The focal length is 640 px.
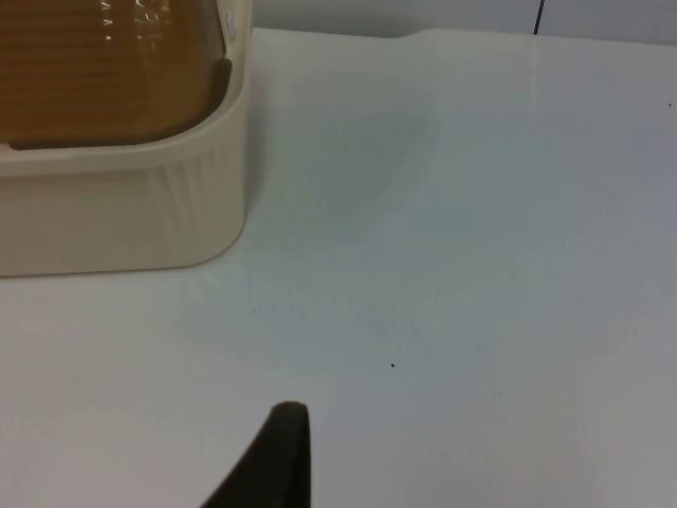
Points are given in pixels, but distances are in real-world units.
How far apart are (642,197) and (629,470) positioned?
254 millimetres

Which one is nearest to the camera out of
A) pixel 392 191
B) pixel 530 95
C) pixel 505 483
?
pixel 505 483

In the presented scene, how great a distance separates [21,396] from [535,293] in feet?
1.22

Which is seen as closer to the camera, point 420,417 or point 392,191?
point 420,417

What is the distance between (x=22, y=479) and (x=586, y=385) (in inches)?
14.42

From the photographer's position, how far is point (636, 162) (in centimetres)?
58.3

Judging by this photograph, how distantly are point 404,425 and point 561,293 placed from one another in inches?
6.50

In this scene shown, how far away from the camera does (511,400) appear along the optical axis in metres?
0.43

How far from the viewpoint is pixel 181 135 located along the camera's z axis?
0.41 metres

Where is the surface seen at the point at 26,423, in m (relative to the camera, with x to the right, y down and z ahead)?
(-0.202, 0.099, 0.423)

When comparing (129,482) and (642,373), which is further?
(642,373)

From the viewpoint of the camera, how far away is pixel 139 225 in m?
0.46

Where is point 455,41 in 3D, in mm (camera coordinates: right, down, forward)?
(130, -255, 717)

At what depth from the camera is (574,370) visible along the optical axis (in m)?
0.45

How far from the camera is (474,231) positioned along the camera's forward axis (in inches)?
20.88

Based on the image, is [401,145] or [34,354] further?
[401,145]

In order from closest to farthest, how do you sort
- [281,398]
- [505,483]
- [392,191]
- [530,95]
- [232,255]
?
[505,483] → [281,398] → [232,255] → [392,191] → [530,95]

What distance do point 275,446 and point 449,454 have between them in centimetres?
33.5

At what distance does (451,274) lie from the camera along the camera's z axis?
0.50 metres

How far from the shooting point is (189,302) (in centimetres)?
48.7

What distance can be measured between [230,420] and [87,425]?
0.09 m

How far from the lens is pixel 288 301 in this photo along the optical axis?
486 millimetres

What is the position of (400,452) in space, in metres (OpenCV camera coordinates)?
(0.040, 0.114, 0.408)
